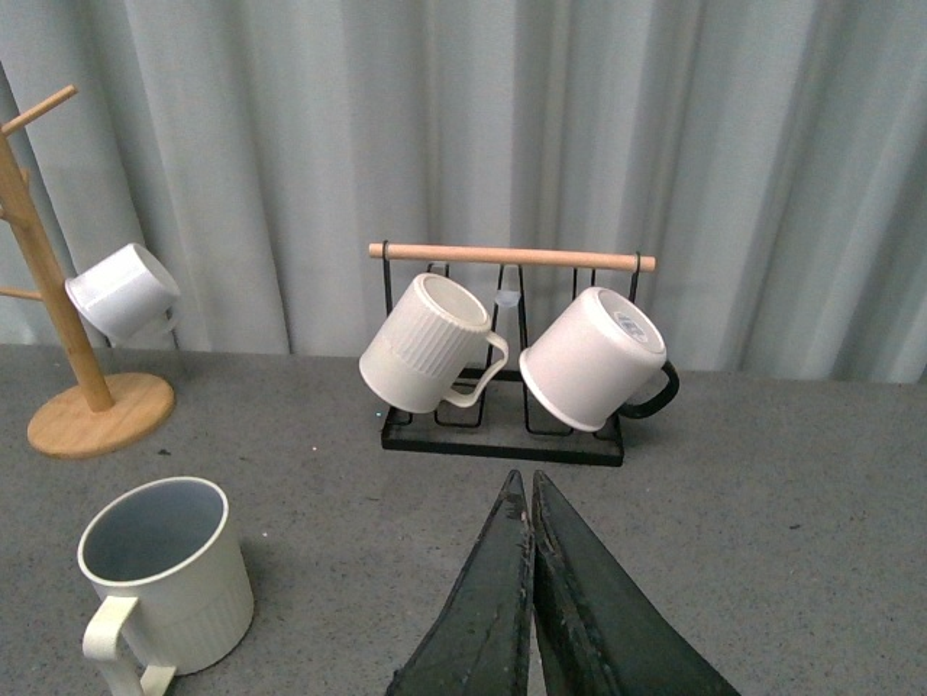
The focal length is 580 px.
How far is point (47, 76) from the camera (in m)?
0.531
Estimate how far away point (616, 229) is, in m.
0.598
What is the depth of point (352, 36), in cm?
50.6
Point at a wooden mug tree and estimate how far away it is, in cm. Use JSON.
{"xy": [105, 413], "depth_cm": 57.7}
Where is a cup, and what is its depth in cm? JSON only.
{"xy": [160, 554], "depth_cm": 37.7}
